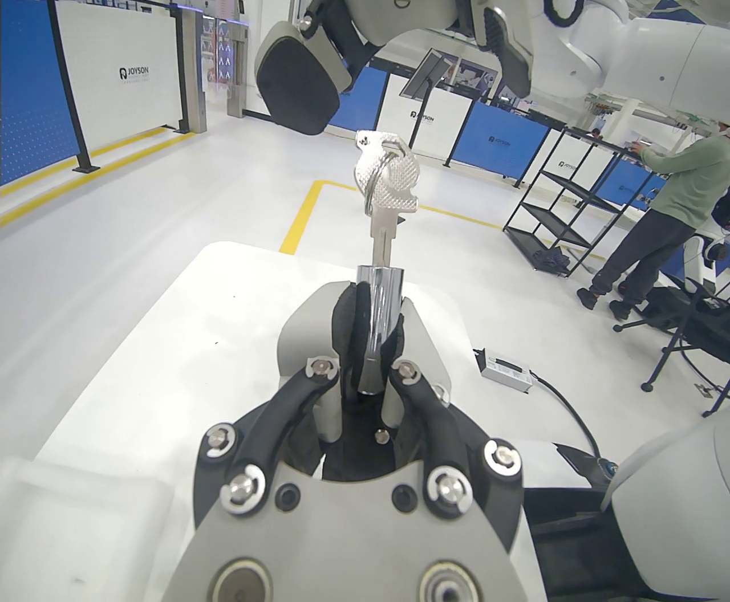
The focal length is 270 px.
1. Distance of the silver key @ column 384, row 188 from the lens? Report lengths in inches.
It's roughly 4.2in from the lens.
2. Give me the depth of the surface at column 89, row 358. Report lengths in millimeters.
Roughly 965mm from the viewpoint.
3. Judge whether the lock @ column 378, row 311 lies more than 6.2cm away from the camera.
Yes
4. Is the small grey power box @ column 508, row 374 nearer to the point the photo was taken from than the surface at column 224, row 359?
No
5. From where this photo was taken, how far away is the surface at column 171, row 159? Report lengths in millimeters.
The surface at column 171, row 159 sits about 2515mm away.
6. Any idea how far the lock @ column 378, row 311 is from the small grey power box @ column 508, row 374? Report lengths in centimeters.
The distance is about 144.5cm.
